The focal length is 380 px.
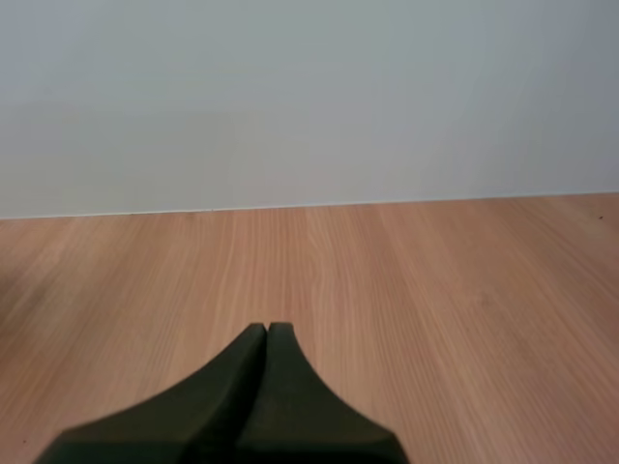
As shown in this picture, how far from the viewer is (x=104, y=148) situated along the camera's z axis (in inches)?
15.19

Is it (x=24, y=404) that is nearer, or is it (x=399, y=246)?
(x=24, y=404)

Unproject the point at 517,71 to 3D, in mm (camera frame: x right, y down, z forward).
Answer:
(203, -163, 365)

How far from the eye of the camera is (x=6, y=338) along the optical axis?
28.4 centimetres

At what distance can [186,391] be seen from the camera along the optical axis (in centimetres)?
6.9

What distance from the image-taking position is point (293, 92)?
0.364 metres

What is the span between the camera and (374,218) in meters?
0.416

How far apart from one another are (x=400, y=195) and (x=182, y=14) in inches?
11.26

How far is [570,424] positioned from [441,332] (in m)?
0.092

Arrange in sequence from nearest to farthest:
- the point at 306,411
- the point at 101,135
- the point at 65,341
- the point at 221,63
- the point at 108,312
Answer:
1. the point at 306,411
2. the point at 65,341
3. the point at 108,312
4. the point at 221,63
5. the point at 101,135

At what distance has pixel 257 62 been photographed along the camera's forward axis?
34.6 cm

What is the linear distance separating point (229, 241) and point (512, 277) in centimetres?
27.0

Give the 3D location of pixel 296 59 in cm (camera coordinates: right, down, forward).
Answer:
(-1.4, -16.4, 34.7)

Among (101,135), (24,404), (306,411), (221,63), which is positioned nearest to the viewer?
(306,411)

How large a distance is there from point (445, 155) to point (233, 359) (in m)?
0.384

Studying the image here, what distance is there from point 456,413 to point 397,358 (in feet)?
0.165

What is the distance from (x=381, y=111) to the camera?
15.01 inches

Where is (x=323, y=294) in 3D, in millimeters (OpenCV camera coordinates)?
(10, 50, 319)

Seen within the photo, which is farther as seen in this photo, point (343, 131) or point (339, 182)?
point (339, 182)

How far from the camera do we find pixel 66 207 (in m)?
0.423

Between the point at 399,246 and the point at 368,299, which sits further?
the point at 399,246

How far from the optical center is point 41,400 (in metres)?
0.241

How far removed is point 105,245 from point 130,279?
0.234 feet
